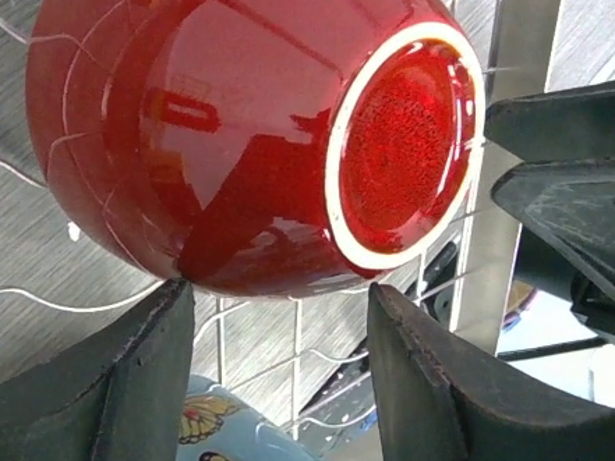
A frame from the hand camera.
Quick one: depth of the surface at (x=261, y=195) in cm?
11.7 centimeters.
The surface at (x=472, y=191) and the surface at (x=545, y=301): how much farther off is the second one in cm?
24.0 centimeters.
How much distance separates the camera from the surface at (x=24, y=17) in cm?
18.8 centimeters.
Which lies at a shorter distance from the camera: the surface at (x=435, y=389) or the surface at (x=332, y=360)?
The surface at (x=435, y=389).
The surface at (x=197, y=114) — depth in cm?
11.3 centimeters.
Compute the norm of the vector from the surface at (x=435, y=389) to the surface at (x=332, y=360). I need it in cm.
29.0 centimeters.
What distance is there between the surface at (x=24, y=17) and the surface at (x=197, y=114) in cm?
11.3 centimeters.
